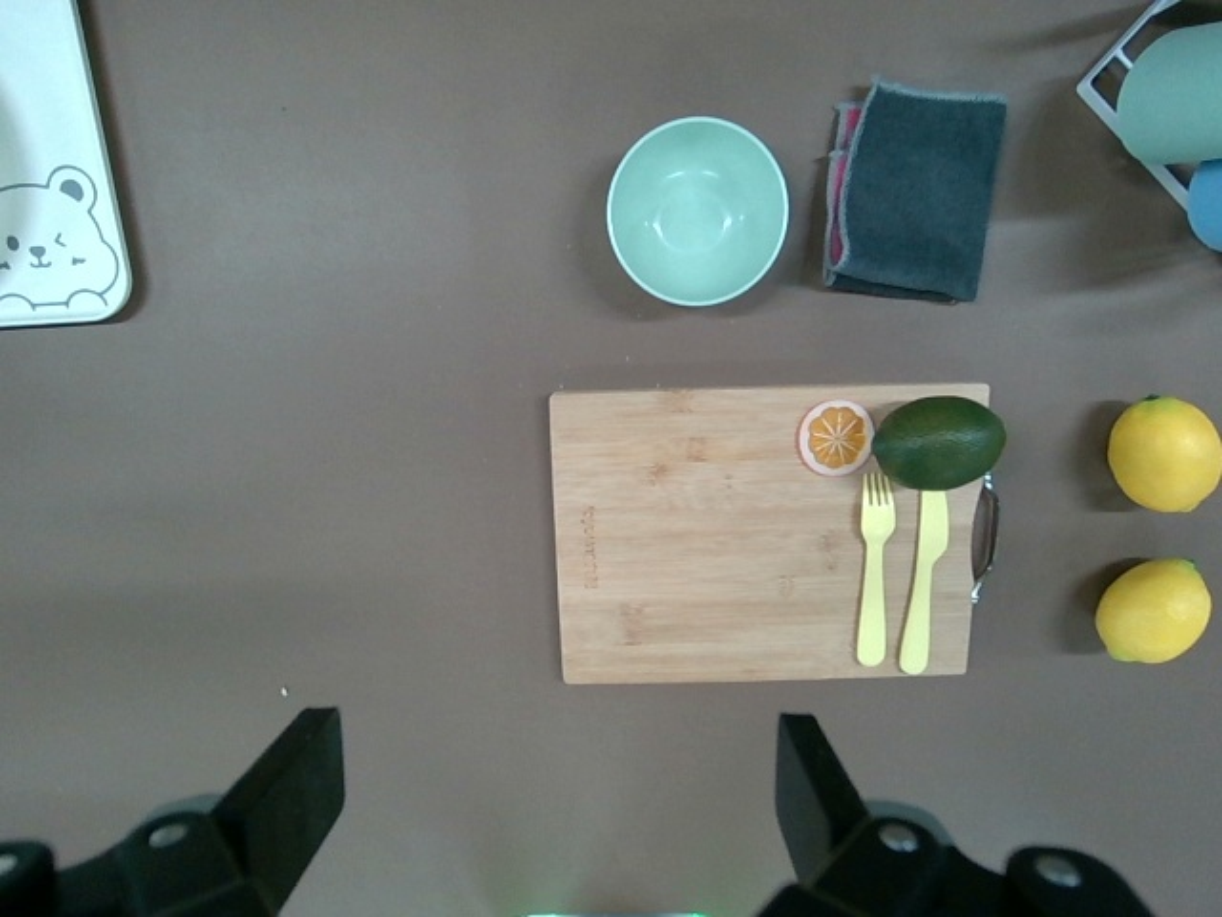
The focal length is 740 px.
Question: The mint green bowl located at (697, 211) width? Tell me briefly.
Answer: I'd estimate 0.121 m.

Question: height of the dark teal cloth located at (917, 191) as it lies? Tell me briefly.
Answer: I'd say 0.029 m.

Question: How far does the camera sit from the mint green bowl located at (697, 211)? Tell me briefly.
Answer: Roughly 0.524 m from the viewpoint.

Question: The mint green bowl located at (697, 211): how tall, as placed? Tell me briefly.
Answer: It stands 0.042 m high.

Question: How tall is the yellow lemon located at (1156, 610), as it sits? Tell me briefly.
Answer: Its top is 0.059 m up.

